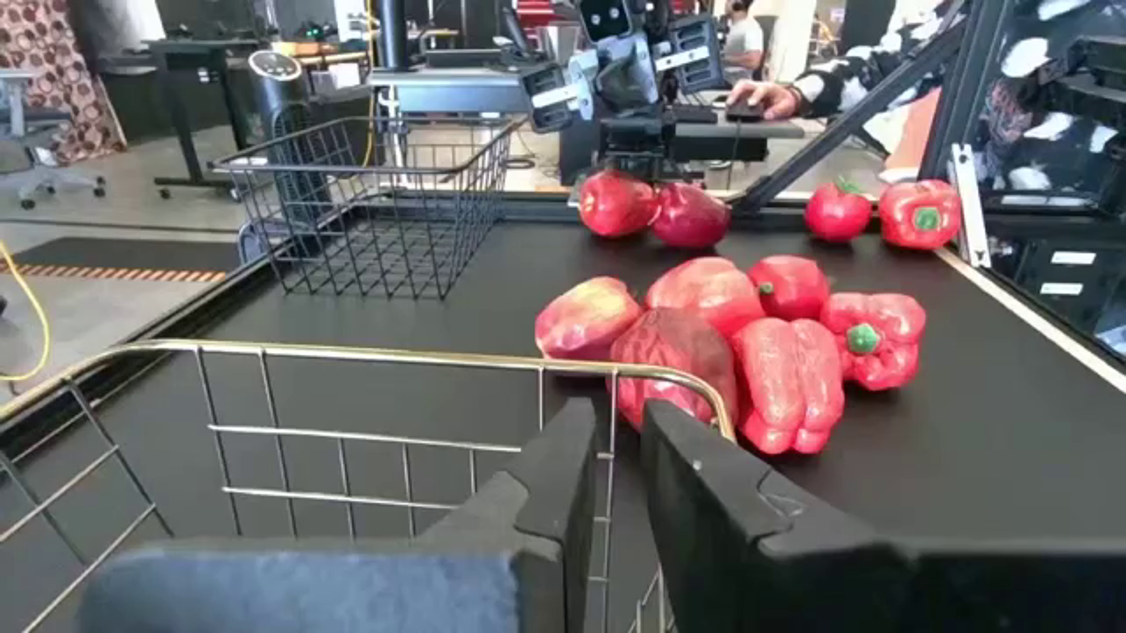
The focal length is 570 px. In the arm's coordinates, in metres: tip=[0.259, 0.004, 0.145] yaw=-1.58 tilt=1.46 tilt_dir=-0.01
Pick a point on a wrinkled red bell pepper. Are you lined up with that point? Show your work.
Wrinkled red bell pepper: at (787, 352)
Going straight down, the gripper lands: below the picture
Offset right in the picture ≈ 0.119 m
Offset up in the picture ≈ 0.202 m
Picture right, in the arm's axes = (cos(yaw), sin(yaw)) = (cos(-1.58), sin(-1.58)) = (-0.009, -1.000)
Picture up, in the arm's axes = (-sin(yaw), cos(yaw)) = (1.000, -0.009)
Move = offset right × picture right + offset up × picture up = 0.119 × (-0.009, -1.000) + 0.202 × (1.000, -0.009) = (0.201, -0.121) m
New position = tip + move = (0.259, 0.004) + (0.201, -0.121) = (0.460, -0.117) m
Length of the move = √(0.201² + (-0.121)²) = 0.235 m
Lined up (within 0.02 m)? 0.235 ≥ 0.02, so no
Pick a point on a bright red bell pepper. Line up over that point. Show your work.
Bright red bell pepper: at (792, 282)
Going straight down, the gripper lands: below the picture
Offset right in the picture ≈ 0.148 m
Offset up in the picture ≈ 0.283 m
Picture right, in the arm's axes = (cos(yaw), sin(yaw)) = (cos(-1.58), sin(-1.58)) = (-0.009, -1.000)
Picture up, in the arm's axes = (-sin(yaw), cos(yaw)) = (1.000, -0.009)
Move = offset right × picture right + offset up × picture up = 0.148 × (-0.009, -1.000) + 0.283 × (1.000, -0.009) = (0.282, -0.151) m
New position = tip + move = (0.259, 0.004) + (0.282, -0.151) = (0.541, -0.147) m
Length of the move = √(0.282² + (-0.151)²) = 0.320 m
Lined up already (within 0.02 m)? 0.320 ≥ 0.02, so no
